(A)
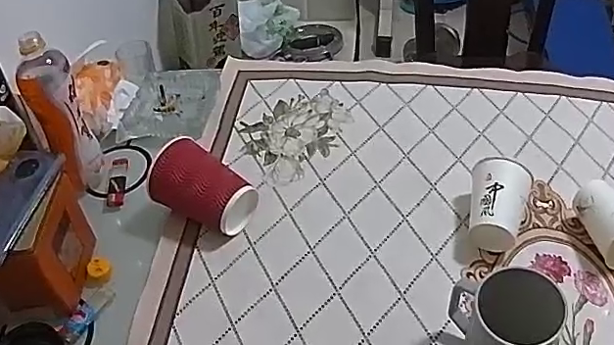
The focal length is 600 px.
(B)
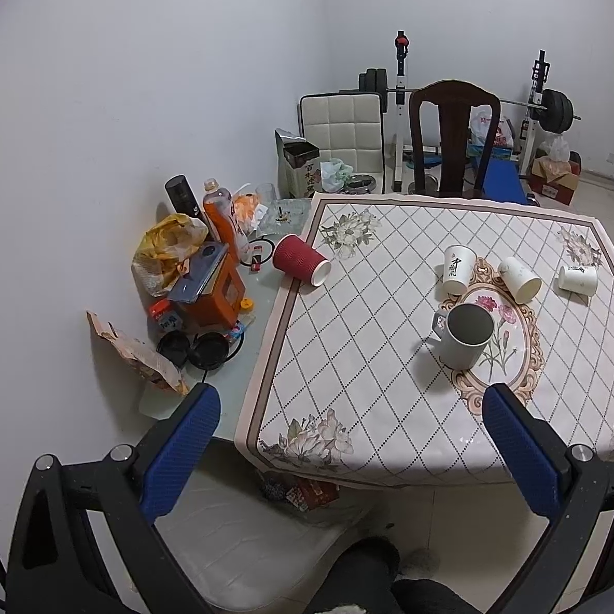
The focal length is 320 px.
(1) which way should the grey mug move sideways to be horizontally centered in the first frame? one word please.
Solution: left
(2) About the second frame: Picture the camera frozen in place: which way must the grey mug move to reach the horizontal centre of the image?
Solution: left
